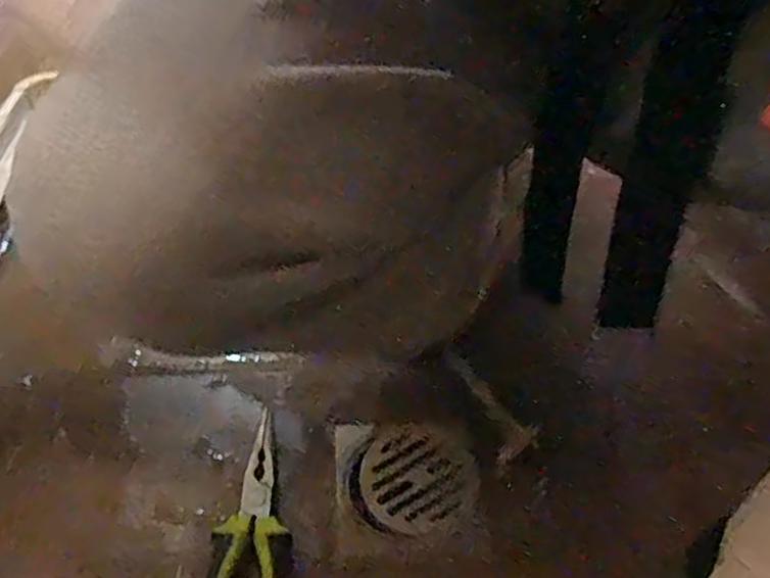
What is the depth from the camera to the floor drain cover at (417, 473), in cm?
48.7
